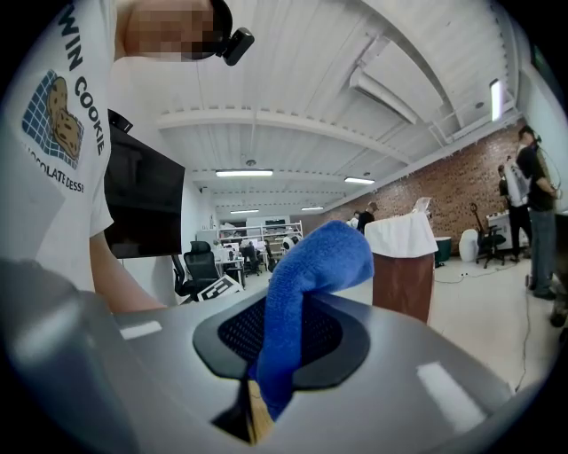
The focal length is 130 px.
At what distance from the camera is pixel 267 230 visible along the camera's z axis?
4.54 meters

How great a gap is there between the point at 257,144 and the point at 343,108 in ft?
5.28

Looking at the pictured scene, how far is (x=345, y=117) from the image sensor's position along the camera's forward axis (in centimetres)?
176.1

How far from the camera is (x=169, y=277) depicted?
5.408 ft

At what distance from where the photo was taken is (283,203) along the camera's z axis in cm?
470.2

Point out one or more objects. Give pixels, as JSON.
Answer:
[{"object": "blue cloth", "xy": [305, 275]}]

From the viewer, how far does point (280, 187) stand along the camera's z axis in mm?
4250

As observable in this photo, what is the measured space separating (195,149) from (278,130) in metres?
1.60

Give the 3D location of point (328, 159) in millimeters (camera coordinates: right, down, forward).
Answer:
(1039, -1546, 2951)

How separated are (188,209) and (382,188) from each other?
217.46 inches

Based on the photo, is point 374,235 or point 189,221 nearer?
point 374,235

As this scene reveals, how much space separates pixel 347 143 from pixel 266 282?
3.73 metres

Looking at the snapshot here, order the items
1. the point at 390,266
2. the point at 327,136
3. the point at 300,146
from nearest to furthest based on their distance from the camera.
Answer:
the point at 390,266
the point at 327,136
the point at 300,146

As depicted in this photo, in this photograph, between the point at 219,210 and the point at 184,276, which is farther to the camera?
the point at 219,210

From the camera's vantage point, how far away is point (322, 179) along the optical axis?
12.071 feet

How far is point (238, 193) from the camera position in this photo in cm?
433.0

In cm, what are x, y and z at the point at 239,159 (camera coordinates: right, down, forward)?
(-100.5, -140.0, 266.2)

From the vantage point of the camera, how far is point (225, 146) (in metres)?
2.21
